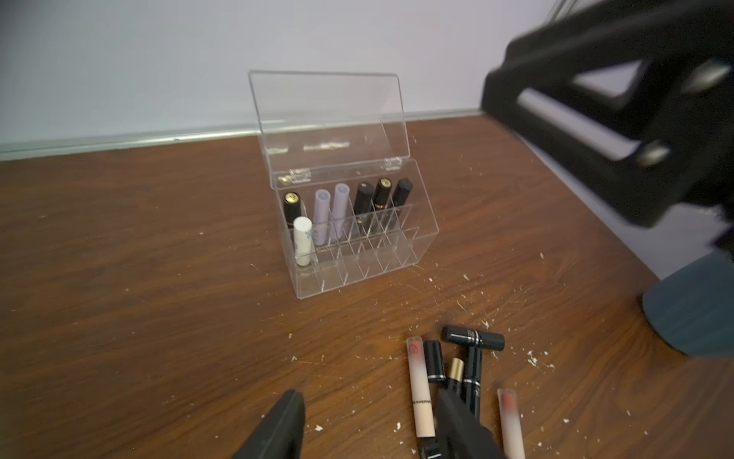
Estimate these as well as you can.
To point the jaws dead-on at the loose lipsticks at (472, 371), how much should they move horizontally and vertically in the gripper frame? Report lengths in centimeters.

right by 12.0 centimeters; down by 16.1 centimeters

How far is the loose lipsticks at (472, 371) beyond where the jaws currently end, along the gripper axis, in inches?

5.6 inches

